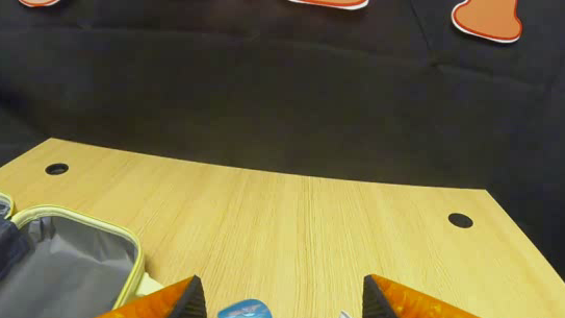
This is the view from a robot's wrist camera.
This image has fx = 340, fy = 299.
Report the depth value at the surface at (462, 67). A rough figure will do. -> 50 centimetres.
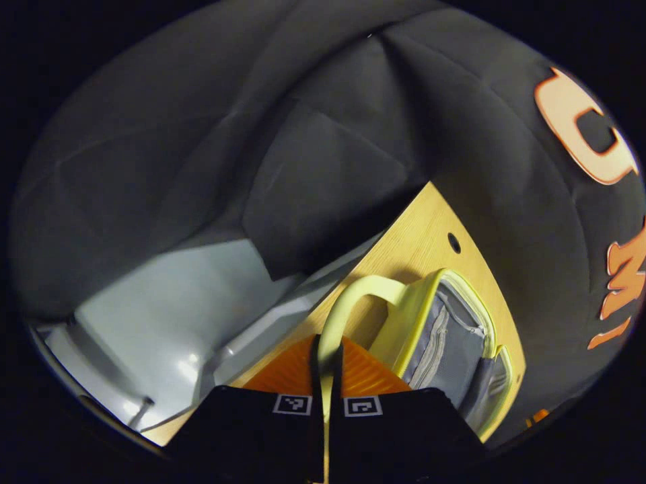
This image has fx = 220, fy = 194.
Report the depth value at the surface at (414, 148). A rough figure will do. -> 52 centimetres.
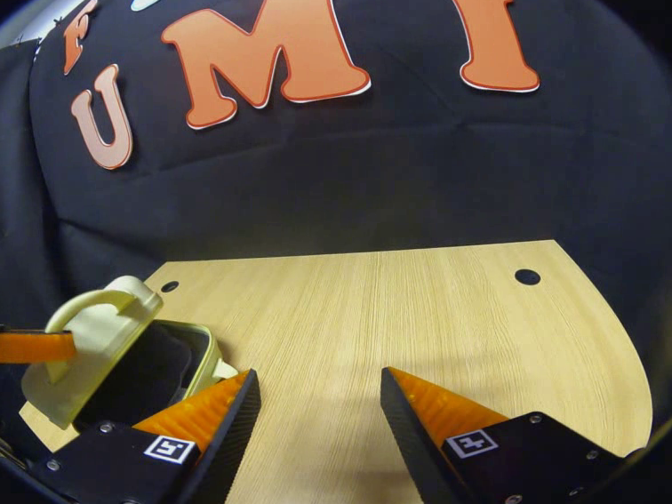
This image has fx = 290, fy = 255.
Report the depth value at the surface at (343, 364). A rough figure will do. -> 38 centimetres.
